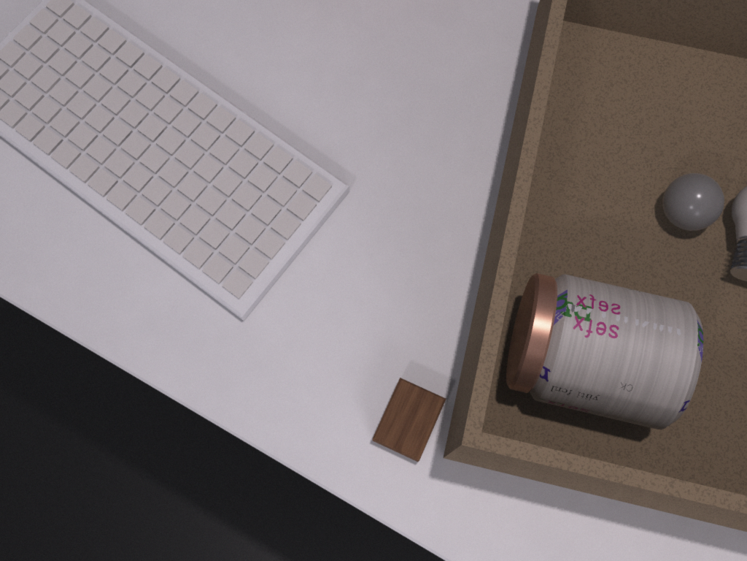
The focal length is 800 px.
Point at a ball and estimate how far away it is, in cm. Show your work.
Position in the image: (693, 201)
Edges: (693, 173), (693, 230)
Span in the image = 230 - 173 = 57 px
Real span ≈ 4.2 cm
Depth = focal length · real span / span in the image = 800 · 4.2 / 57 = 58.9 cm
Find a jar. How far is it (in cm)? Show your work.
Position in the image: (605, 350)
Edges: (514, 329), (699, 371)
Span in the image = √((699 - 514)² + (371 - 329)²) = 190 px
Real span ≈ 12.1 cm
Depth = focal length · real span / span in the image = 800 · 12.1 / 190 = 50.9 cm
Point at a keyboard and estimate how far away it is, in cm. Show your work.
Position in the image: (160, 151)
Edges: (101, 213), (201, 81)
Span in the image = √((201 - 101)² + (213 - 81)²) = 166 px
Real span ≈ 13.0 cm
Depth = focal length · real span / span in the image = 800 · 13.0 / 166 = 62.7 cm
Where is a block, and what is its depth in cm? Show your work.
Position in the image: (408, 419)
Edges: (395, 451), (423, 388)
Span in the image = √((423 - 395)² + (451 - 388)²) = 69 px
Real span ≈ 4.8 cm
Depth = focal length · real span / span in the image = 800 · 4.8 / 69 = 55.7 cm
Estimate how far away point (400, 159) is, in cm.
63.6
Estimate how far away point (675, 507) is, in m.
0.51
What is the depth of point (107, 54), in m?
0.64
